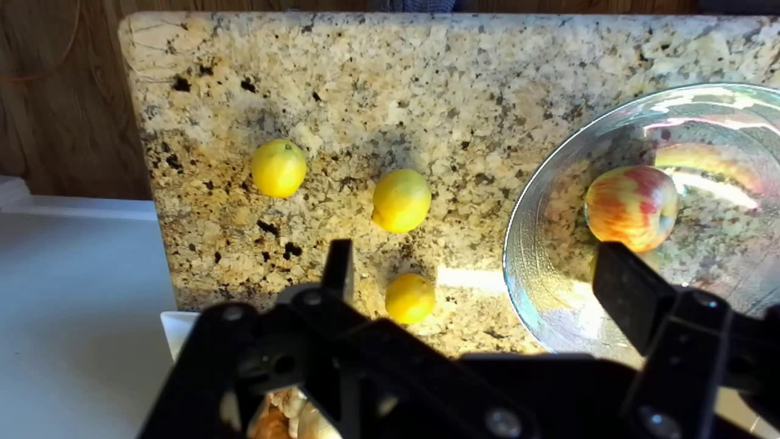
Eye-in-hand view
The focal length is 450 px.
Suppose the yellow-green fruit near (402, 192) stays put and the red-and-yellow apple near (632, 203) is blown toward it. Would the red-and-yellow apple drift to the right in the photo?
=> No.
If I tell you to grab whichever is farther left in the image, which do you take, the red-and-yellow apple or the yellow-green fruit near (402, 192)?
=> The yellow-green fruit.
